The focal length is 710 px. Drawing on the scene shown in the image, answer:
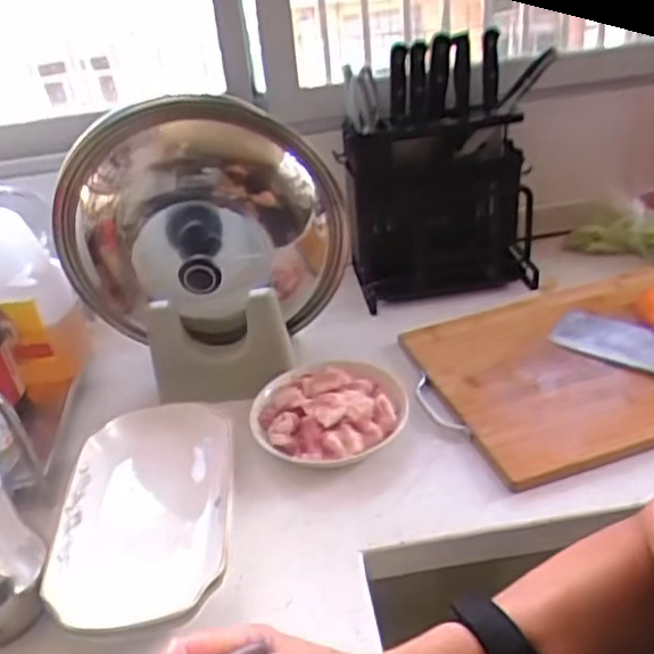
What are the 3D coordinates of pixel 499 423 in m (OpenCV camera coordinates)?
(0.188, 0.105, 0.778)

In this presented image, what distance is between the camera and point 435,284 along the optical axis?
3.335ft

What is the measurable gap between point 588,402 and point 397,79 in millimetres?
445

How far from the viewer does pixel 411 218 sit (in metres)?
1.028

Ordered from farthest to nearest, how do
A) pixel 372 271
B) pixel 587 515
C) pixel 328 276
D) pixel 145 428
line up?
pixel 372 271 → pixel 328 276 → pixel 145 428 → pixel 587 515

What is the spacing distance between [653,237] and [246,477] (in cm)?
65.7

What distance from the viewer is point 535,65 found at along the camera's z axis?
2.925 ft

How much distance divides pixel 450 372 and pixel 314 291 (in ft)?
0.636

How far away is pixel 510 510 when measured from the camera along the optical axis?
69.7 cm

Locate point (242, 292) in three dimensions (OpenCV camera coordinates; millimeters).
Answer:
(-116, -47, 985)

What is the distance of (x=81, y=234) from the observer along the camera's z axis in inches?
35.02

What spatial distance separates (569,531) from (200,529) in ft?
1.189

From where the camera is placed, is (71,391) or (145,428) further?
(71,391)

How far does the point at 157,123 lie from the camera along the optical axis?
0.779 metres

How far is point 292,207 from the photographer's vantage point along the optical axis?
2.854ft

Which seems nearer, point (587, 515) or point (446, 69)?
point (587, 515)

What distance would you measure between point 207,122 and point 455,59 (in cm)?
35.0

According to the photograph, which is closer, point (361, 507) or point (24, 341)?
point (361, 507)

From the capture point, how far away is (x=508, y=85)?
946mm

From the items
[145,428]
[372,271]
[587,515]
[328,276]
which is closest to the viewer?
[587,515]

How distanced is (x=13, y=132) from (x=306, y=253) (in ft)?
1.852

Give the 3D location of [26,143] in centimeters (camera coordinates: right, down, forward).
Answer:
(-48.2, -29.4, 114.2)

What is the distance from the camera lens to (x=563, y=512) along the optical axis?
685 millimetres
